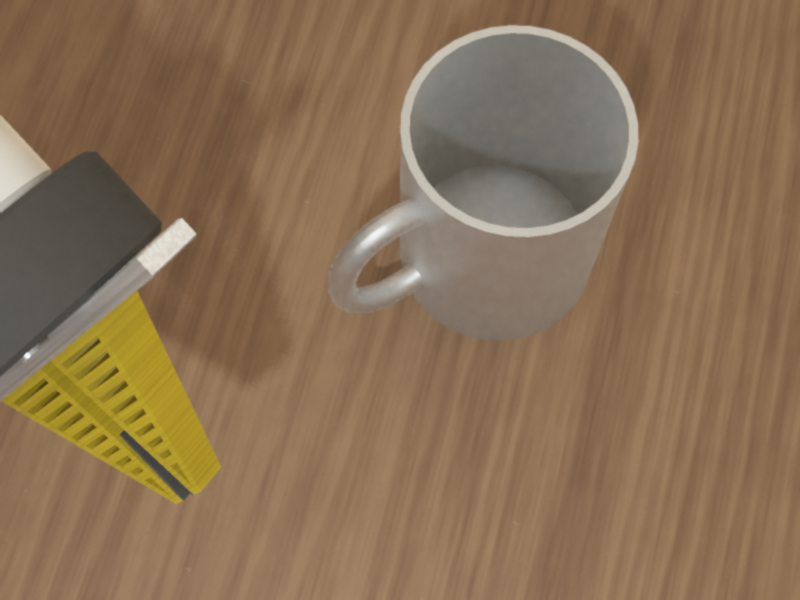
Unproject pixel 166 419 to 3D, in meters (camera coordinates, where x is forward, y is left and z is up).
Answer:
(0.327, 0.062, -0.032)

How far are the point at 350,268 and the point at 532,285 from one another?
66mm

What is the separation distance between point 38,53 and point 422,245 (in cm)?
21.0

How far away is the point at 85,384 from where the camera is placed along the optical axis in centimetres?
32.8

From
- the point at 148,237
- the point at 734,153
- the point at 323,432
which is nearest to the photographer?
the point at 148,237

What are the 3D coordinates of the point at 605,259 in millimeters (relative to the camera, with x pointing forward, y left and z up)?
(503, -84, 16)

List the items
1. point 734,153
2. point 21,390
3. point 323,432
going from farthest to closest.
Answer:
point 734,153 → point 323,432 → point 21,390

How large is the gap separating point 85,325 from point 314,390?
182 millimetres

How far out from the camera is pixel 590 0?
546 millimetres

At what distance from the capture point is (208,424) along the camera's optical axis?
0.48 m

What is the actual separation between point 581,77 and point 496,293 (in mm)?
81

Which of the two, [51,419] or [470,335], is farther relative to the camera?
[470,335]

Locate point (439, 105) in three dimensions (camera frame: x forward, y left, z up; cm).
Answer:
(44.6, -1.4, 7.0)

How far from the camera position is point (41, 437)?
1.563 feet

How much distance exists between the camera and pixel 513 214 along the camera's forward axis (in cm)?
50.5

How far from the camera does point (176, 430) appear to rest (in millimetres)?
330

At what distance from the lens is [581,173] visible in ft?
1.57

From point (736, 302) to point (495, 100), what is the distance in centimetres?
13.0

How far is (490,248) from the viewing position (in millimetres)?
405

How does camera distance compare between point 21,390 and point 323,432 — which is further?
point 323,432

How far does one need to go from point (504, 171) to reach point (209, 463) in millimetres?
220

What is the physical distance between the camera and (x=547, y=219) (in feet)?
1.66
